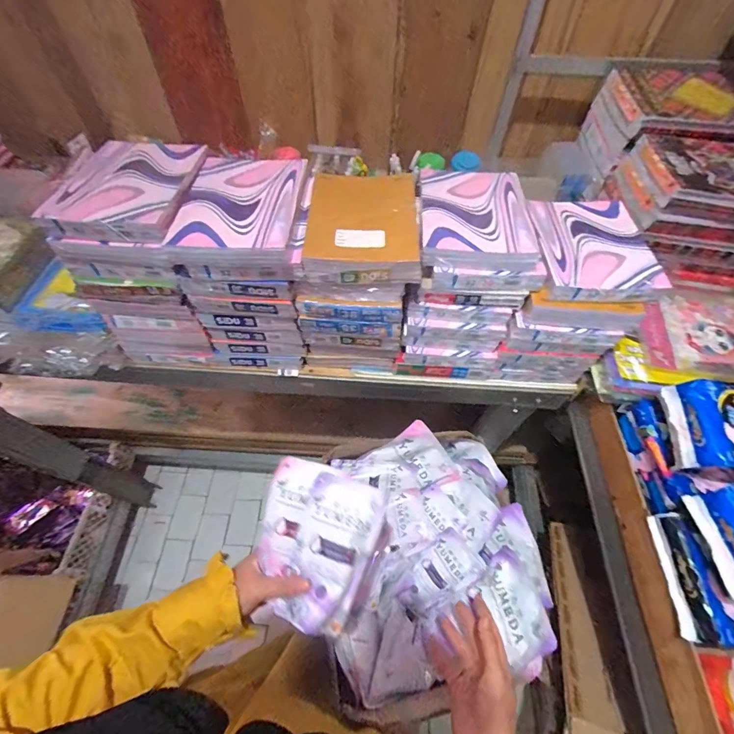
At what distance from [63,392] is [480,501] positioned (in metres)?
1.27

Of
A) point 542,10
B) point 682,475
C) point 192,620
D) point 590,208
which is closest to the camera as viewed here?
point 192,620

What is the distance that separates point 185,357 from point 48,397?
0.82 metres

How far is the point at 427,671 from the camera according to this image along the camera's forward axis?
1.863 feet

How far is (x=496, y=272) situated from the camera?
1.720 feet

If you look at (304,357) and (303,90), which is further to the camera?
(303,90)

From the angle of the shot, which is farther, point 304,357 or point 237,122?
point 237,122

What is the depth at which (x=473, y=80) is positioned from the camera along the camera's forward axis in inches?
33.92

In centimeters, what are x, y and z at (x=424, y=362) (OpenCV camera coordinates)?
(10.3, -0.7, 65.8)

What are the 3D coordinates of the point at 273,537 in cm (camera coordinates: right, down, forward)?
(-10.2, 18.7, 40.2)

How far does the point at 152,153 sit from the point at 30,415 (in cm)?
106.8

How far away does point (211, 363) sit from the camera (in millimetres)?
687

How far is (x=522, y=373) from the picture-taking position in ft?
2.18

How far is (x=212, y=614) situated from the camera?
0.36 m

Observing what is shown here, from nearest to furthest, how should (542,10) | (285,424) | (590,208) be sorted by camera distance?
(590,208), (542,10), (285,424)

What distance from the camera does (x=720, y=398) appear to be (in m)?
0.51

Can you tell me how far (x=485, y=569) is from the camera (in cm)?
59.0

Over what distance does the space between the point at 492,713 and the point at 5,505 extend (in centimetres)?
144.0

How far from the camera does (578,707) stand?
597mm

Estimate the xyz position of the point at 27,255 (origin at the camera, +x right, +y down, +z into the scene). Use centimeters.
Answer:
(-62.0, -20.4, 67.1)

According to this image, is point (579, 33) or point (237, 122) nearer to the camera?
point (579, 33)

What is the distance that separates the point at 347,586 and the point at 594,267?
1.764 ft

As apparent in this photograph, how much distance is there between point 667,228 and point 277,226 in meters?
0.64
